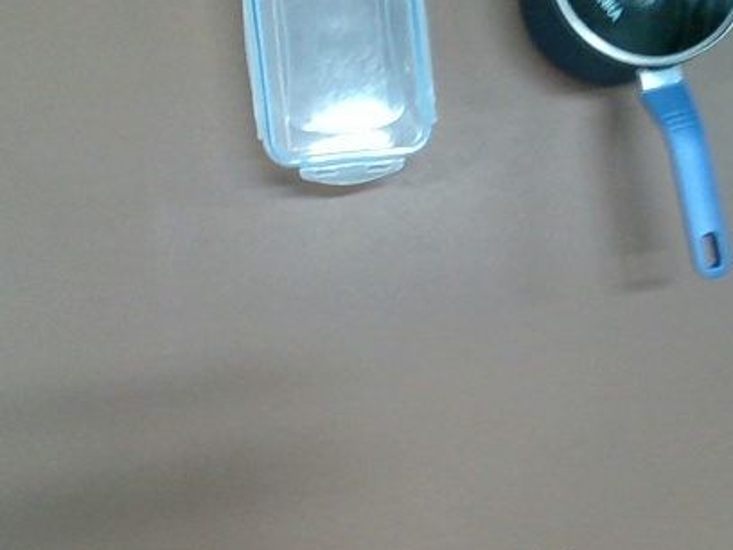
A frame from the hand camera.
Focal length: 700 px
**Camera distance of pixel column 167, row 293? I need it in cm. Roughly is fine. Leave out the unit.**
61

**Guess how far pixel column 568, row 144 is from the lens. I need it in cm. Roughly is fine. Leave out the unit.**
64

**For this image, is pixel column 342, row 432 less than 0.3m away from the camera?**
no

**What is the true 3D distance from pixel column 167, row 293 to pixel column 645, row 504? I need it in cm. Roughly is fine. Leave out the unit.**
48

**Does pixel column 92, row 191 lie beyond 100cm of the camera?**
no

